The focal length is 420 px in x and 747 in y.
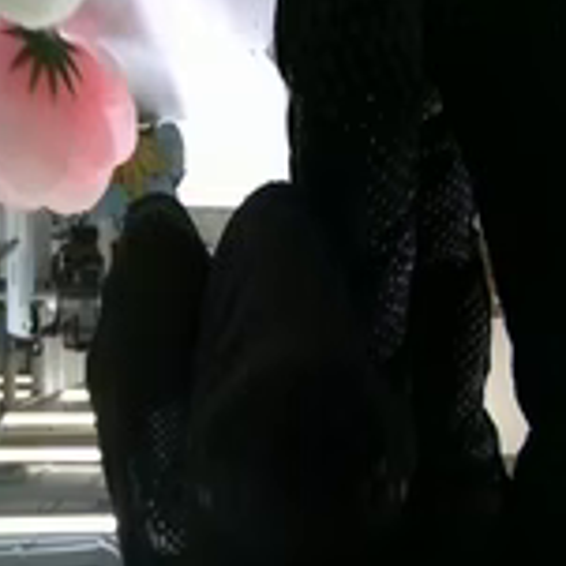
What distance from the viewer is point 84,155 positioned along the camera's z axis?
0.397 ft

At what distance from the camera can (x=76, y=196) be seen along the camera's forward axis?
0.406 feet

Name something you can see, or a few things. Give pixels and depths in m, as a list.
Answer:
- pink flower [46,114]: 0.117 m

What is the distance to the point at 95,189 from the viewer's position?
126mm

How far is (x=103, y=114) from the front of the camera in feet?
0.41

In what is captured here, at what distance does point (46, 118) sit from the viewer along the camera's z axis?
0.12m

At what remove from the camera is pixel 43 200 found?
120 millimetres
